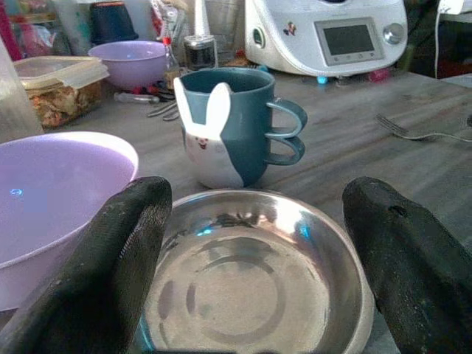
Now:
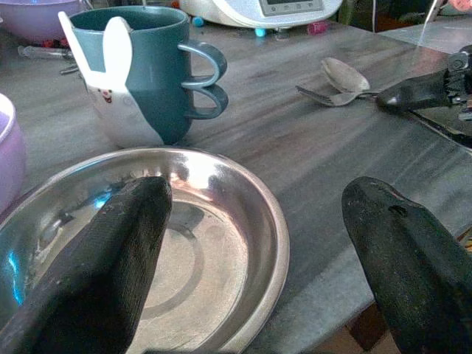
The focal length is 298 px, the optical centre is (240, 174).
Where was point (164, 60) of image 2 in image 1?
[254, 115]
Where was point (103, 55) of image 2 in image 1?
[206, 112]
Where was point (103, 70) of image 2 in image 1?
[204, 123]
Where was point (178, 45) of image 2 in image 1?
[267, 103]
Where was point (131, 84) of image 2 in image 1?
[225, 135]
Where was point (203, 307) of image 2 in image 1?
[288, 340]
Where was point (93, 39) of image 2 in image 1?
[200, 99]
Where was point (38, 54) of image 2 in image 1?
[129, 99]
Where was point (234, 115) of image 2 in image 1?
[303, 160]
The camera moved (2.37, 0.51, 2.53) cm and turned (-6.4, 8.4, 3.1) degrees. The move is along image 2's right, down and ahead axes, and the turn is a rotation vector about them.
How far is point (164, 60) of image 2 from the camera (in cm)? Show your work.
Same point in image 1: (254, 115)
Lens distortion: small
With the camera's turn undone = (254, 115) rotated by (6.4, -8.4, -3.1) degrees = (206, 80)
Shift in x = 206 - 164 = 42 px
Pixels from centre = 206 - 240 = -34 px
Depth = (focal length * move right - pixels from centre * move ahead) / shift = (298 * 2.37 - (-34) * 2.53) / 42 = (706.26 - (-86.02)) / 42 = 792.28 / 42 = 18.9 cm
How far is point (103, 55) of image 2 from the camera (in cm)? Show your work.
Same point in image 1: (206, 112)
Lens distortion: small
With the camera's turn undone = (206, 112) rotated by (6.4, -8.4, -3.1) degrees = (154, 77)
Shift in x = 154 - 103 = 51 px
Pixels from centre = 154 - 240 = -86 px
Depth = (focal length * move right - pixels from centre * move ahead) / shift = (298 * 2.37 - (-86) * 2.53) / 51 = (706.26 - (-217.58)) / 51 = 923.84 / 51 = 18.1 cm
